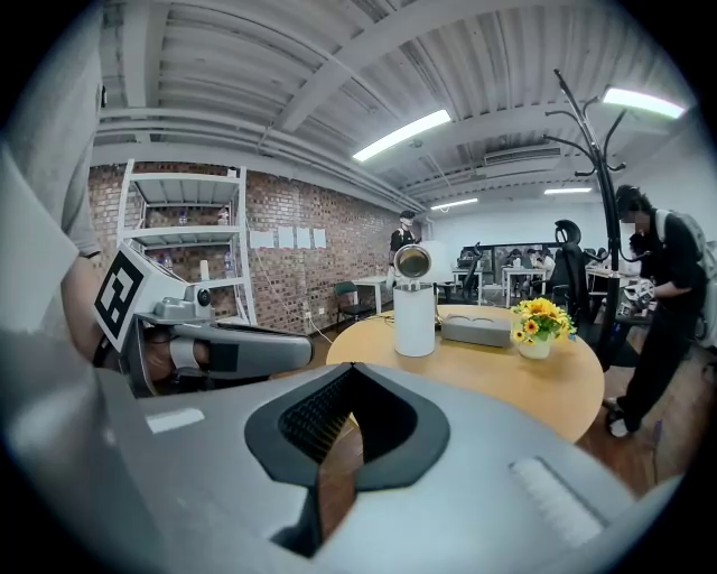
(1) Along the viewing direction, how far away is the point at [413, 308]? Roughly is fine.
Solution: 50 centimetres
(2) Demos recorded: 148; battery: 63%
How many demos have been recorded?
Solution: 148 demos
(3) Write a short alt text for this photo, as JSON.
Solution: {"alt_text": "Fisheye view from a gripper of a workspace with a round wooden table, yellow flowers, metal shelves and people in the background"}
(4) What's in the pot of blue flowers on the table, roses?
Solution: The flowers are yellow, like sunflowers.
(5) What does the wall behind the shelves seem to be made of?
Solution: The wall seems to be made of brick.
